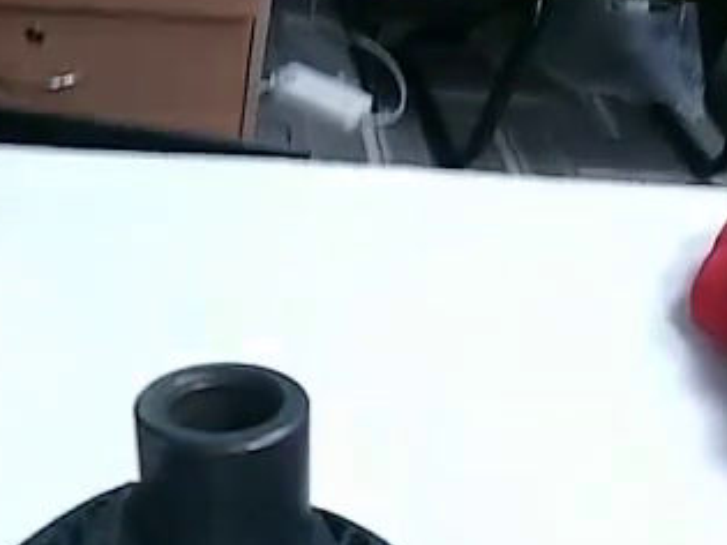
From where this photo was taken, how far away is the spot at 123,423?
0.344m.

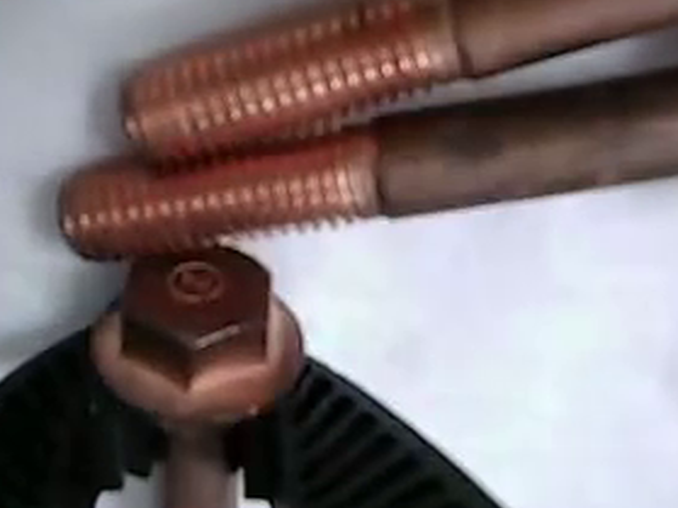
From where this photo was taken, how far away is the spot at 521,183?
0.100m.

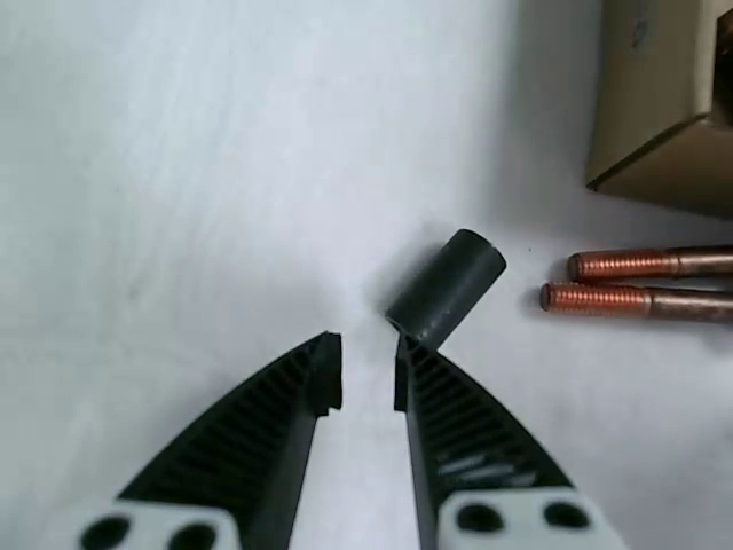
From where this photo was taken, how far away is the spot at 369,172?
0.166m.

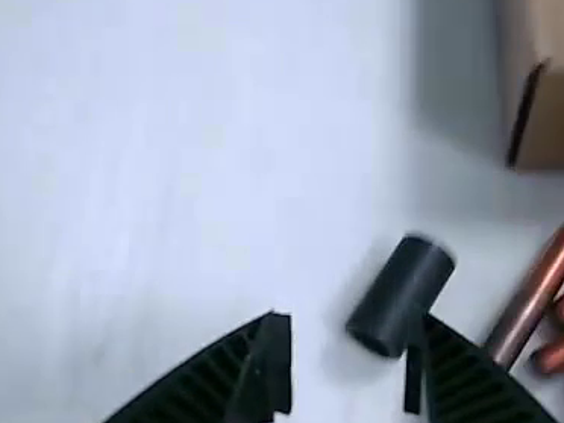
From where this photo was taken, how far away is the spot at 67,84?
0.272m.

